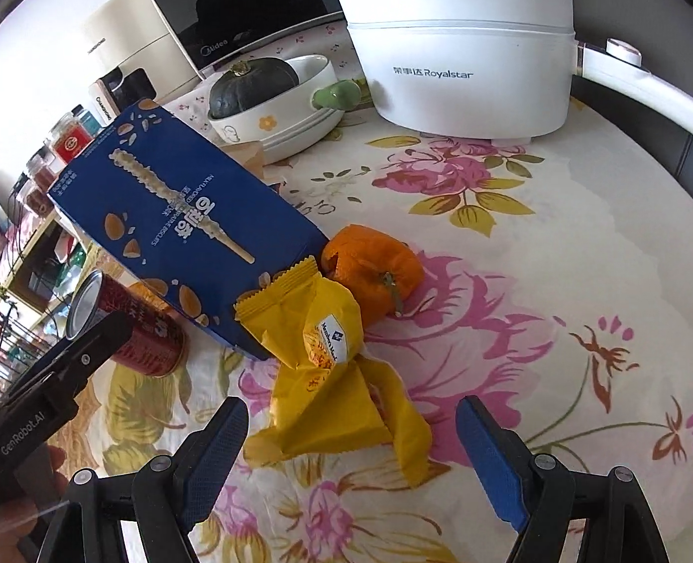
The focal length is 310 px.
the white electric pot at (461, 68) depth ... 17.4 centimetres.
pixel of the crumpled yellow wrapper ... (331, 367)
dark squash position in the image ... (252, 88)
